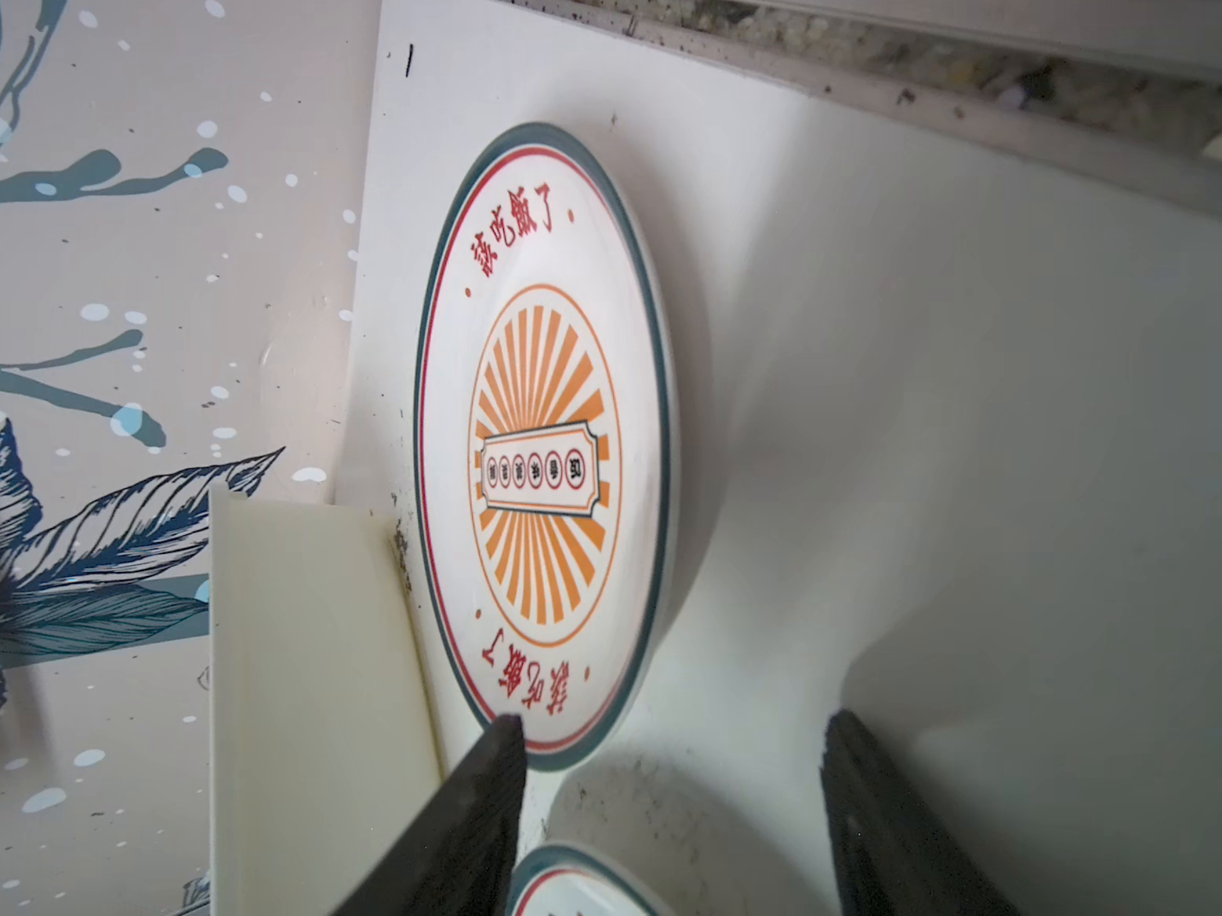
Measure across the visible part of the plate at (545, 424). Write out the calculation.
True size ≈ 16.4 cm
Edge pixels: (533, 124), (559, 768)
Size in the image = √((559 - 533)² + (768 - 124)²) = 645 px
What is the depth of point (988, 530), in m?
0.077
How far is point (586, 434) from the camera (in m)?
0.155
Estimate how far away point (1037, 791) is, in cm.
7.2
